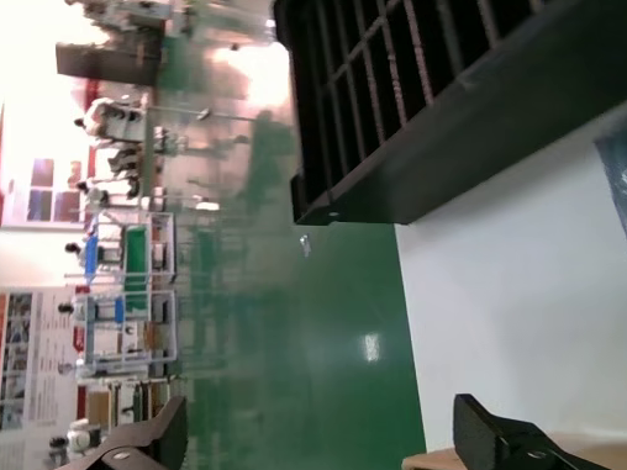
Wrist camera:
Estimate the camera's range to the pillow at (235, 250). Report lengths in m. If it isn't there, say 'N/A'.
N/A
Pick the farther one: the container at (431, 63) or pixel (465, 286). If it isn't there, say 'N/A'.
Pixel (465, 286)
